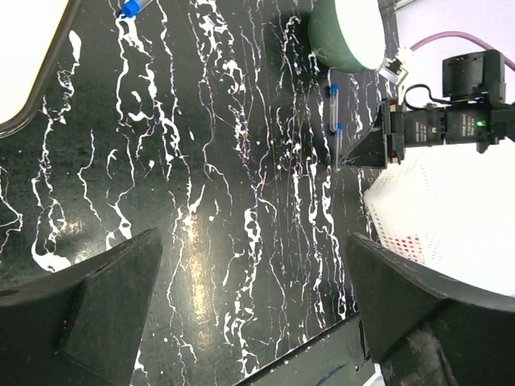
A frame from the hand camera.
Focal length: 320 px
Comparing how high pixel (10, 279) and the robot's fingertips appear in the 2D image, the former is lower.
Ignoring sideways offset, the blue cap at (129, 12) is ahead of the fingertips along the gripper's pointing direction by 250 millimeters.
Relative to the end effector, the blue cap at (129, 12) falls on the left.
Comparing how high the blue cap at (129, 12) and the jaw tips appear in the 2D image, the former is higher.
